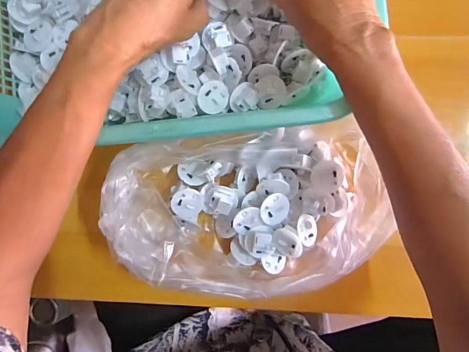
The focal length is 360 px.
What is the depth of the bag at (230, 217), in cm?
35.9
